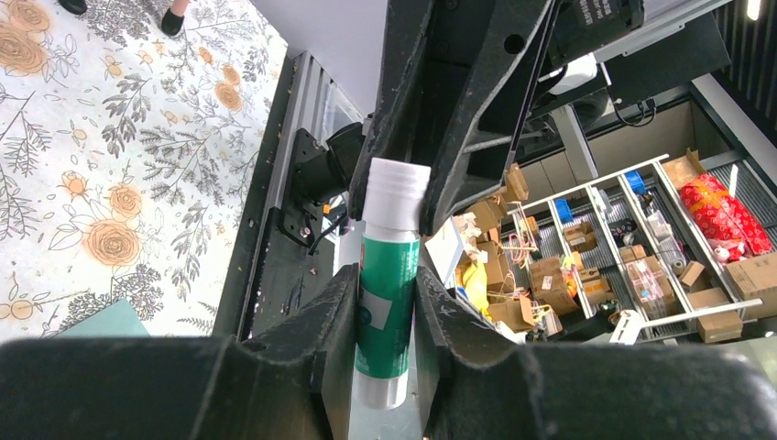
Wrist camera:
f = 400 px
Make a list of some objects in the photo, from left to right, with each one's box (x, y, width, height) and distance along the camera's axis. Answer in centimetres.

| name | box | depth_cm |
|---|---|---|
| teal paper | [58, 300, 90, 37] | 30.5 |
| yellow plastic bag | [457, 262, 31, 52] | 321.5 |
| cardboard box | [477, 241, 38, 51] | 353.2 |
| cardboard box | [487, 296, 49, 36] | 320.2 |
| metal shelf rack | [523, 155, 238, 187] | 375.3 |
| cardboard box | [529, 257, 50, 58] | 367.7 |
| cardboard box | [564, 222, 32, 30] | 395.5 |
| cardboard box | [578, 268, 23, 15] | 374.5 |
| cardboard box | [583, 277, 33, 28] | 362.2 |
| cardboard box | [619, 245, 28, 18] | 352.2 |
| cardboard box | [662, 149, 44, 41] | 366.2 |
| red patterned bag | [679, 174, 93, 81] | 320.8 |
| cardboard box | [679, 261, 31, 31] | 317.8 |
| cardboard box | [688, 288, 55, 55] | 297.8 |

